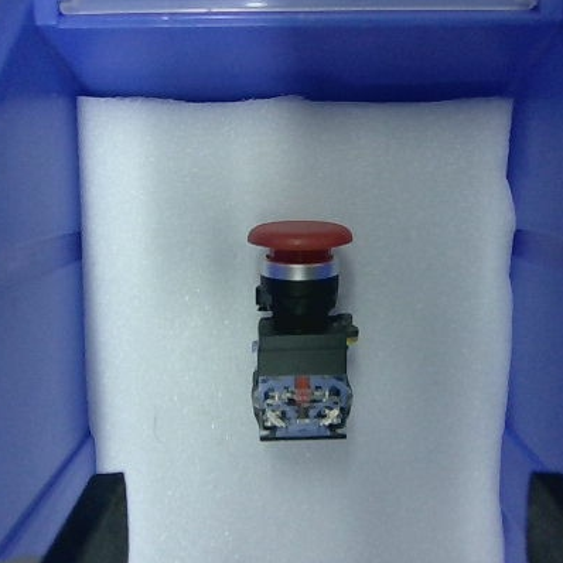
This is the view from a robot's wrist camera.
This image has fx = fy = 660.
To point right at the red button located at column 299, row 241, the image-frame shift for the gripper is up.
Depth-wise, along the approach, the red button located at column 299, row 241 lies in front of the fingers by seven centimetres.
